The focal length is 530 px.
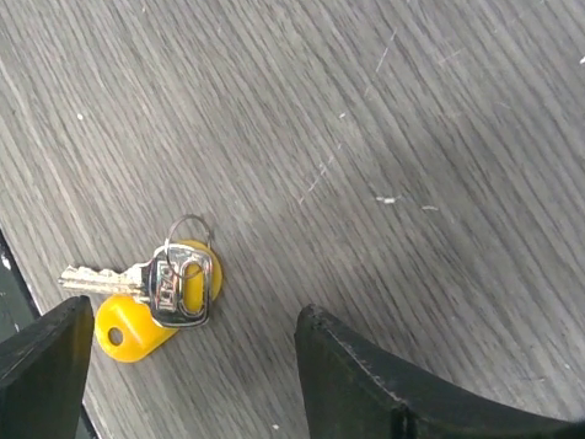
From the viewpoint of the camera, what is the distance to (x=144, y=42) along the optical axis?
0.537 feet

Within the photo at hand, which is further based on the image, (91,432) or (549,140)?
(91,432)

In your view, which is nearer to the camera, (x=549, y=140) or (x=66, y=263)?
(x=549, y=140)

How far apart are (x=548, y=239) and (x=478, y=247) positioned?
0.052ft

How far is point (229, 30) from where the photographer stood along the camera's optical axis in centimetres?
15.9

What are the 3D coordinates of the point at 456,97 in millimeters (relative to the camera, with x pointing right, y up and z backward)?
(41, 31, -148)

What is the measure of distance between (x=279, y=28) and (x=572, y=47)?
0.073m

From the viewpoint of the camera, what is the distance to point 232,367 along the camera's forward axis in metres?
0.157

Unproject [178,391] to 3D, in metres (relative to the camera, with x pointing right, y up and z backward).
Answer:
(-0.035, -0.054, -0.160)

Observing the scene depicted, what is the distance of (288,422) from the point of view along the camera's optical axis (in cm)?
15.4

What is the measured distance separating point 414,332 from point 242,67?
0.292ft

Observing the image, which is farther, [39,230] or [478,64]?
[39,230]

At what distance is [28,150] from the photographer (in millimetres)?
171

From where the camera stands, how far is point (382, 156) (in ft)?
0.494

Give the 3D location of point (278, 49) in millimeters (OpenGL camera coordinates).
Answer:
(-5, 48, -156)

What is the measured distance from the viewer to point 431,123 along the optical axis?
0.488ft

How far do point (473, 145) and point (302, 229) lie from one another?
49 millimetres

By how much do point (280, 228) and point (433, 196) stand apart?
41 millimetres

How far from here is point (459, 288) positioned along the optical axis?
0.482 ft

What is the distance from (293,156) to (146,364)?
79 millimetres

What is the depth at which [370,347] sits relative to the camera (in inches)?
4.35
